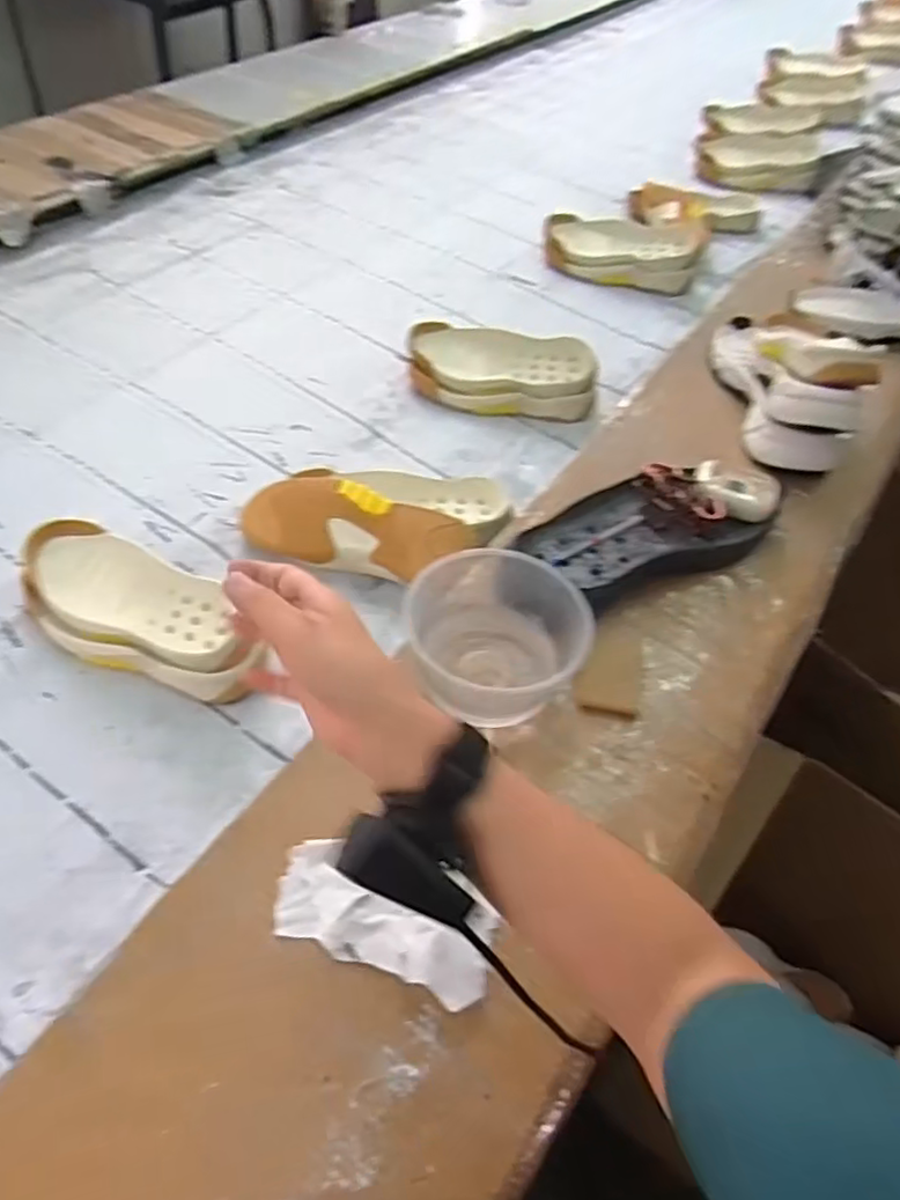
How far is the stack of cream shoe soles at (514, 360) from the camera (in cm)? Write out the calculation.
Endpoints: (408, 353), (598, 374)
True size ≈ 22.6 cm
Apparent size = √((598 - 408)² + (374 - 353)²) = 191 px
Focal length ≈ 740 px
Depth = focal length · true size / apparent size = 740 · 22.6 / 191 = 87.6 cm
